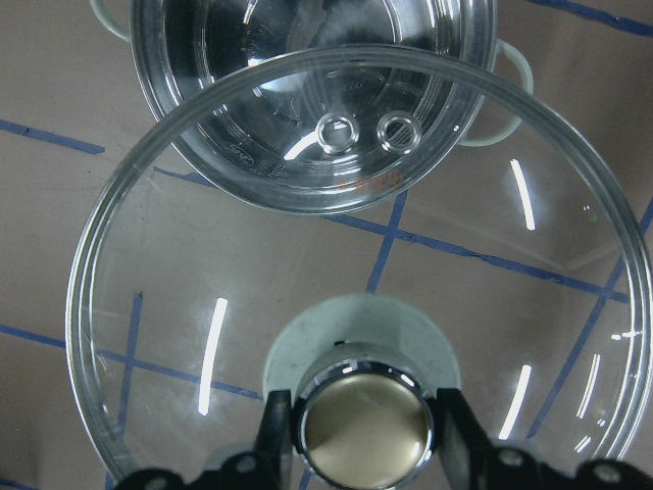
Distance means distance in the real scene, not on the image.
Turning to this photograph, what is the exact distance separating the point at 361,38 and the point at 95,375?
32.5cm

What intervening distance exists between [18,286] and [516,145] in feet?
1.813

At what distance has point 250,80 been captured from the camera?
0.182 m

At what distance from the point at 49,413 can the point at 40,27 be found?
0.447 meters

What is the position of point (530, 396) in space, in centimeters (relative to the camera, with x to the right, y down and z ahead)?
(22.7, 17.1, 53.5)

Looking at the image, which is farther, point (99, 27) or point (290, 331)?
point (99, 27)

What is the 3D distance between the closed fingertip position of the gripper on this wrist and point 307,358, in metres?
0.027

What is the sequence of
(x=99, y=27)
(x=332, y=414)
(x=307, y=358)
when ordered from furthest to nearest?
1. (x=99, y=27)
2. (x=307, y=358)
3. (x=332, y=414)

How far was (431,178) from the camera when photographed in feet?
1.523

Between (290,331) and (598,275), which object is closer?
(290,331)

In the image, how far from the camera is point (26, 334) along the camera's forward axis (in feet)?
1.818

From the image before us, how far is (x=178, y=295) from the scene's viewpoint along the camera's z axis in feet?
1.709

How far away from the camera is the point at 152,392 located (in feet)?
1.765

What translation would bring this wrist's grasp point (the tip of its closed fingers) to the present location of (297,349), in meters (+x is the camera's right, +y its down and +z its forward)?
(-0.023, -0.021, 0.006)

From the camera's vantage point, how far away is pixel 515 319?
50.6cm

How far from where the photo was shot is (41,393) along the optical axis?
57.9cm

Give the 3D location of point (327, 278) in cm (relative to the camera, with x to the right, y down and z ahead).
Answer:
(-0.2, 3.5, 50.5)

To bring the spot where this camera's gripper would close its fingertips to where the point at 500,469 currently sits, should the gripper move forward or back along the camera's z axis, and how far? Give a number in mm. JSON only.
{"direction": "back", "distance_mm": 54}

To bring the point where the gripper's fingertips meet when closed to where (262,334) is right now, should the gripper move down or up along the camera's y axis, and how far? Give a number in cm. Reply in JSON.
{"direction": "down", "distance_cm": 4.2}

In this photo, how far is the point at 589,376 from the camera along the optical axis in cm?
52.3

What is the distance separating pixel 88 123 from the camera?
469mm

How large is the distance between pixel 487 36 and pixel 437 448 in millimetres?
260

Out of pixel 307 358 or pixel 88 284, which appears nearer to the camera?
pixel 307 358

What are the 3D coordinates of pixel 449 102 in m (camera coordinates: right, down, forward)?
(0.079, -0.094, 0.312)

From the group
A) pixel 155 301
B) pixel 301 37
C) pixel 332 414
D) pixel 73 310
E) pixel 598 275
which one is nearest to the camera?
pixel 332 414

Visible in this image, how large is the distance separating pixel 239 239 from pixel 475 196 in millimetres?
244

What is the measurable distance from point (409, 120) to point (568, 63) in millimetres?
210
